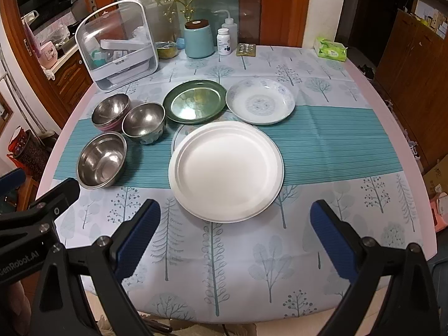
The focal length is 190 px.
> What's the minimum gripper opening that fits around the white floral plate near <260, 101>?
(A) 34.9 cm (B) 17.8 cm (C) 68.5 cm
(B) 17.8 cm
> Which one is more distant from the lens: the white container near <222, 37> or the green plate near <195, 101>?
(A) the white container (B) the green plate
(A) the white container
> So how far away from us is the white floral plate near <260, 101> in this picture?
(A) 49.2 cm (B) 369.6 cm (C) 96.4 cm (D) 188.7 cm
(A) 49.2 cm
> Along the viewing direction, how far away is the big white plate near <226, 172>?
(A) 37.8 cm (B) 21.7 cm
(A) 37.8 cm
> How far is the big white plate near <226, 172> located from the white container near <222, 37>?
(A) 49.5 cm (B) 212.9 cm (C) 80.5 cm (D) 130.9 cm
(A) 49.5 cm
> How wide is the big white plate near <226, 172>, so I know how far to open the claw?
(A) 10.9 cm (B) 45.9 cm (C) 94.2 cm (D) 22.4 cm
(D) 22.4 cm
